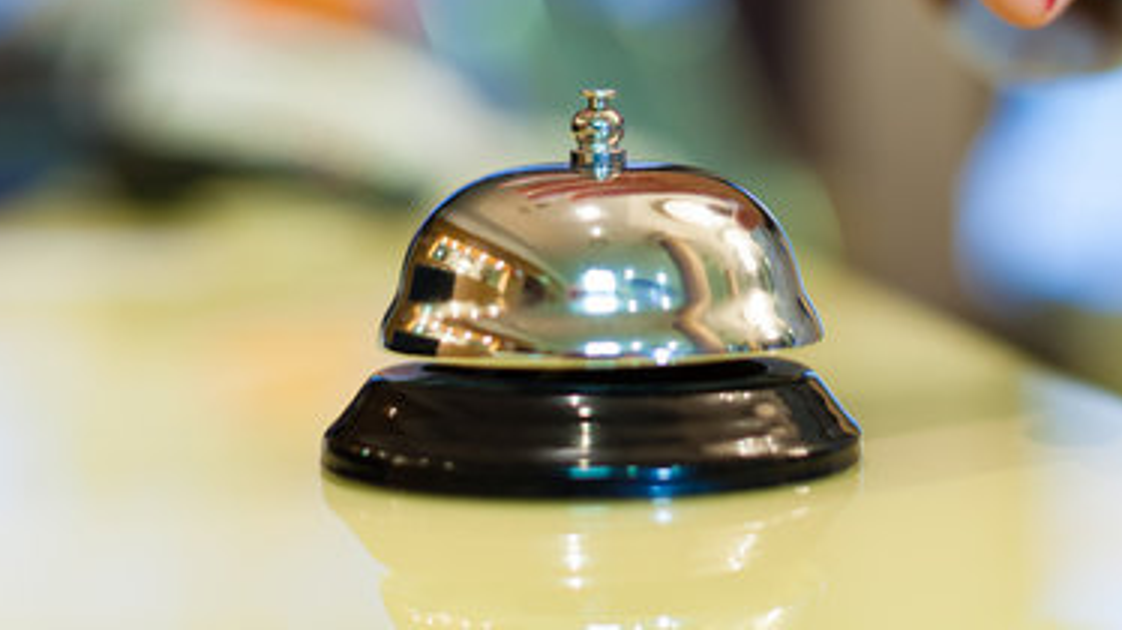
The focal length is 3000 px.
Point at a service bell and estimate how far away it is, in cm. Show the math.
Position in the image: (595, 337)
Edges: (361, 391), (817, 319)
Apparent size = √((817 − 361)² + (391 − 319)²) = 462 px
True size ≈ 7.4 cm
Depth = focal length × true size / apparent size = 3000 × 7.4 / 462 = 48.1 cm
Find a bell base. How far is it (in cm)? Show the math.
Position in the image: (592, 430)
Edges: (328, 436), (856, 430)
Apparent size = √((856 − 328)² + (436 − 430)²) = 528 px
True size ≈ 8.4 cm
Depth = focal length × true size / apparent size = 3000 × 8.4 / 528 = 47.7 cm
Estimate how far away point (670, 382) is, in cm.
48.8
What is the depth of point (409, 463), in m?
0.480
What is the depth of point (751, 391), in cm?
48.9
